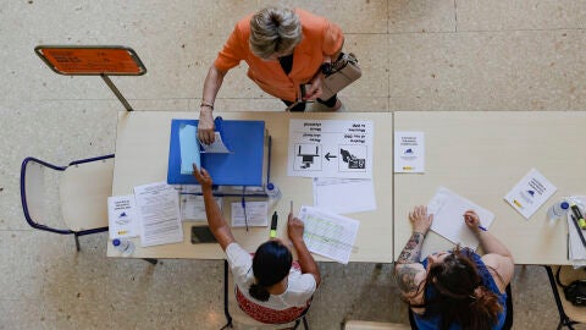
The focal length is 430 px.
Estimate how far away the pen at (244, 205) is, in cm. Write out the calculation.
Edge pixels: (243, 186), (246, 231)
Physical size across the line of sight ≈ 21.0 cm
Apparent size = √((246 - 243)² + (231 - 186)²) = 45 px
Distance from the camera = focal length · physical size / apparent size = 430 · 21.0 / 45 = 200.7 cm
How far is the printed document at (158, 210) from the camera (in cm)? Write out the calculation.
Edge pixels: (155, 182), (163, 244)
Physical size across the line of sight ≈ 29.4 cm
Apparent size = √((163 - 155)² + (244 - 182)²) = 63 px
Distance from the camera = focal length · physical size / apparent size = 430 · 29.4 / 63 = 200.7 cm
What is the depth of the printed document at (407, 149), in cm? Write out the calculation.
Edge pixels: (409, 131), (409, 173)
Physical size across the line of sight ≈ 19.5 cm
Apparent size = 173 - 131 = 42 px
Distance from the camera = focal length · physical size / apparent size = 430 · 19.5 / 42 = 199.6 cm
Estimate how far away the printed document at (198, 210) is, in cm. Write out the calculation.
Edge pixels: (180, 204), (222, 205)
Physical size across the line of sight ≈ 19.6 cm
Apparent size = √((222 - 180)² + (205 - 204)²) = 42 px
Distance from the camera = focal length · physical size / apparent size = 430 · 19.6 / 42 = 200.7 cm
